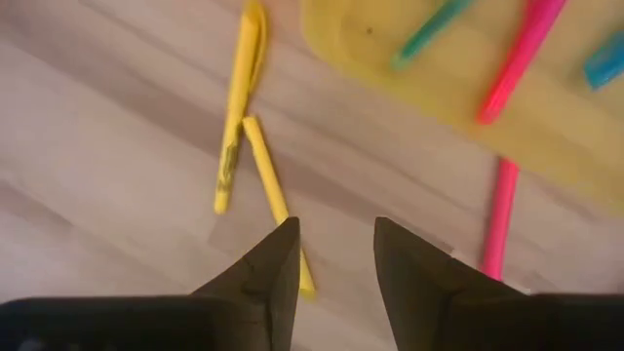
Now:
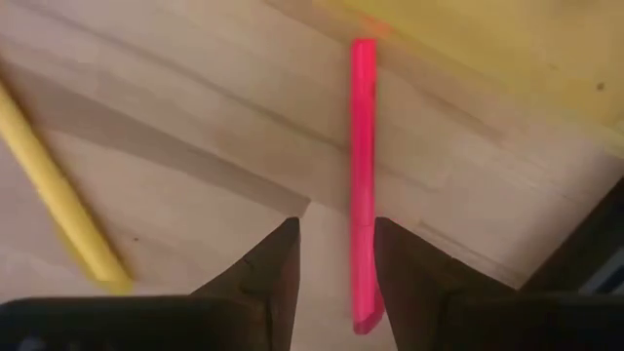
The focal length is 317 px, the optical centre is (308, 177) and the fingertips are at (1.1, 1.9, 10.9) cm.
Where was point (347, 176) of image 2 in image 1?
[484, 236]
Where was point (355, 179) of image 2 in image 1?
[492, 240]
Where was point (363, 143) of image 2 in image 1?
[502, 218]
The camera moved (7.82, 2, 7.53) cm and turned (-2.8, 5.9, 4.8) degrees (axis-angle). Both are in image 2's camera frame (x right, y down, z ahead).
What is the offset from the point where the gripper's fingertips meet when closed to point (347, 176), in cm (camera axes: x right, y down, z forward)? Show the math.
Match in image 1: (484, 236)
Lens distortion: small
Corrected for the turn = (484, 236) rotated by (2.8, -5.9, -4.8) degrees = (446, 205)
Shift in x = 446 - 347 = 99 px
Pixels from centre = 446 - 308 = 138 px
Depth = (focal length × move right - pixels from centre × move ahead) / shift = (317 × 7.82 - 138 × 7.53) / 99 = (2478.94 - 1039.14) / 99 = 1439.8 / 99 = 14.5 cm
Right of the camera = (x - centre x) × depth / focal length = (347 - 308) × 14.5 / 317 = 1.8 cm
Down from the camera = (y - centre y) × depth / focal length = (176 - 177) × 14.5 / 317 = 0.0 cm
From the fingertips = (right, down, depth) - fingertips = (1.8, 0.0, 14.5) - (1.1, 1.9, 10.9) = (0.7, -1.9, 3.6) cm
Between the fingers? no
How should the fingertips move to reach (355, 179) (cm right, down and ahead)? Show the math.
Match in image 1: (492, 240)
Lens distortion: small
Corrected for the turn = (492, 240) rotated by (2.8, -5.9, -4.8) degrees = (453, 208)
Shift in x = 453 - 355 = 98 px
Pixels from centre = 453 - 308 = 145 px
Depth = (focal length × move right - pixels from centre × move ahead) / shift = (317 × 7.82 - 145 × 7.53) / 98 = (2478.94 - 1091.85) / 98 = 1387.09 / 98 = 14.2 cm
Right of the camera = (x - centre x) × depth / focal length = (355 - 308) × 14.2 / 317 = 2.1 cm
Down from the camera = (y - centre y) × depth / focal length = (179 - 177) × 14.2 / 317 = 0.1 cm
From the fingertips = (right, down, depth) - fingertips = (2.1, 0.1, 14.2) - (1.1, 1.9, 10.9) = (1.0, -1.8, 3.3) cm
Between the fingers? no
